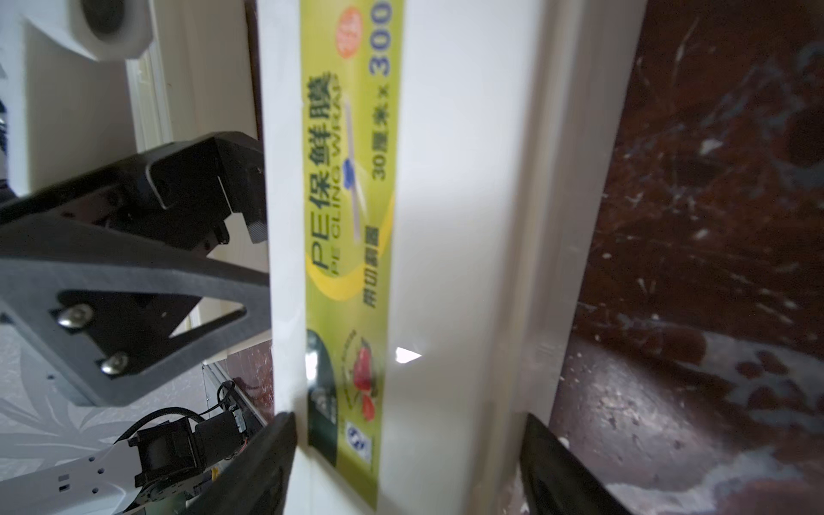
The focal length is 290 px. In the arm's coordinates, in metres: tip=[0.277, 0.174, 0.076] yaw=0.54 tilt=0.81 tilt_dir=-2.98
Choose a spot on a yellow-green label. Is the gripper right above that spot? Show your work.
Yellow-green label: at (350, 33)
Going straight down, the gripper lands at: (404, 424)
Offset right in the image ≈ 0.004 m
Offset up in the image ≈ 0.099 m
Image right, in the arm's axes = (cos(yaw), sin(yaw)) = (cos(0.54), sin(0.54)) = (0.858, 0.514)
Image up, in the arm's axes = (-sin(yaw), cos(yaw)) = (-0.514, 0.858)
Move = offset right × image right + offset up × image up = 0.004 × (0.858, 0.514) + 0.099 × (-0.514, 0.858) = (-0.047, 0.087) m
Goal = tip + move = (0.277, 0.174) + (-0.047, 0.087) = (0.230, 0.261) m
Distance to move = √((-0.047)² + 0.087²) = 0.099 m
Lined up (within 0.02 m)? 0.099 ≥ 0.02, so no
